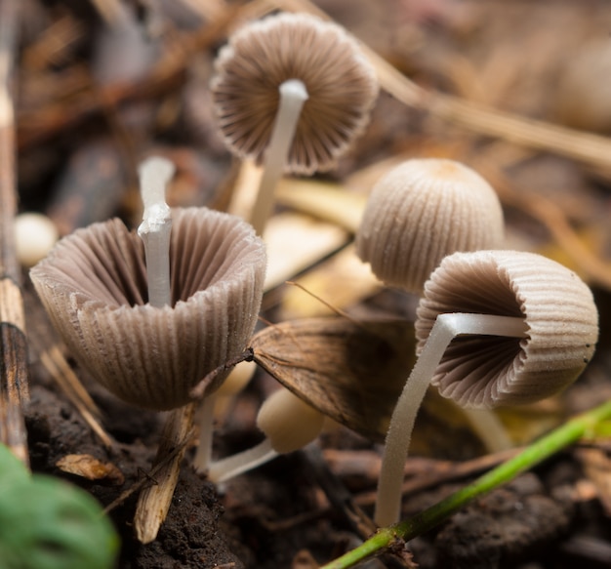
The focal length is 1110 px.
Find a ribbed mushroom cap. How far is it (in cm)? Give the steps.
Position in the image: (142, 329)
Edge pixels: (52, 319), (261, 286)
Size in the image = √((261 - 52)² + (319 - 286)²) = 212 px
Physical size ≈ 1.3 cm
Depth = focal length · physical size / size in the image = 1110 · 1.3 / 212 = 6.8 cm
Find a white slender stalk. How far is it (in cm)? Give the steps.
Position in the image: (417, 396)
Edge pixels: (374, 517), (473, 314)
Size in the image = √((473 - 374)² + (517 - 314)²) = 226 px
Physical size ≈ 1.5 cm
Depth = focal length · physical size / size in the image = 1110 · 1.5 / 226 = 7.4 cm
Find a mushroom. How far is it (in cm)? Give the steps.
Position in the image: (429, 234)
Edge pixels: (412, 161), (488, 448)
Size in the image = √((488 - 412)² + (448 - 161)²) = 297 px
Physical size ≈ 2.2 cm
Depth = focal length · physical size / size in the image = 1110 · 2.2 / 297 = 8.2 cm
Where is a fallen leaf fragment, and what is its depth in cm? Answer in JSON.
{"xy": [91, 468], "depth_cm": 7.5}
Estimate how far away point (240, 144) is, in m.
0.094
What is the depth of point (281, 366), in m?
0.079
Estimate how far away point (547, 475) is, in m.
0.093
